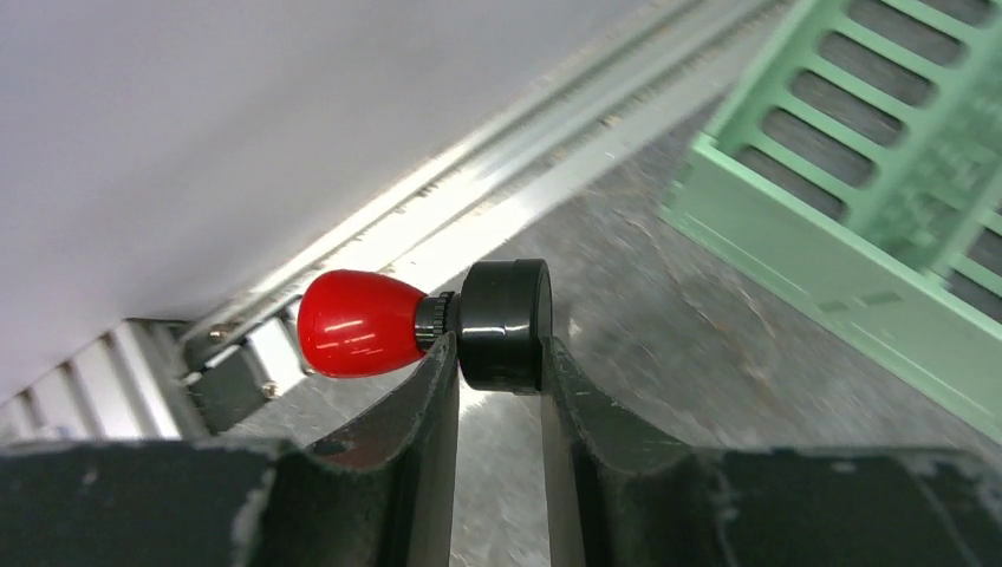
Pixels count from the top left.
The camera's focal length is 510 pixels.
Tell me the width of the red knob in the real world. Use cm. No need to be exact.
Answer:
I'd estimate 4cm.
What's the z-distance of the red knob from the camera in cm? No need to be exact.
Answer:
Maybe 16cm.
